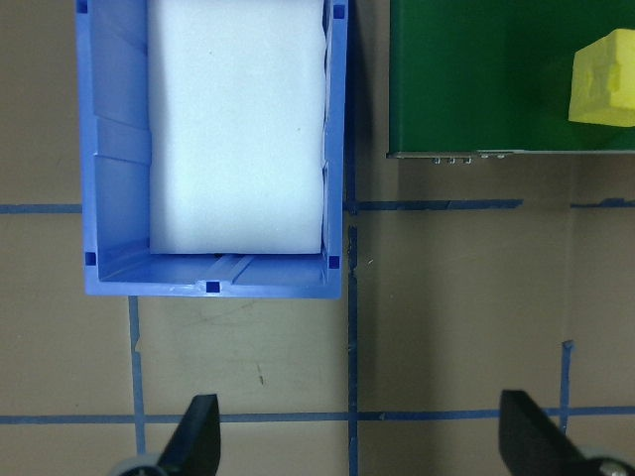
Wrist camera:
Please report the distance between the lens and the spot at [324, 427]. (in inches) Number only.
20.7

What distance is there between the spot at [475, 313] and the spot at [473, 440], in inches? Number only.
5.9

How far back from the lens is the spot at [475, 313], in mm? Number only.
509

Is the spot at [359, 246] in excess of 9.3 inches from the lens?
Yes

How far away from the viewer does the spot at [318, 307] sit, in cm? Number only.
50.9

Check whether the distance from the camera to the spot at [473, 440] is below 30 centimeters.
No

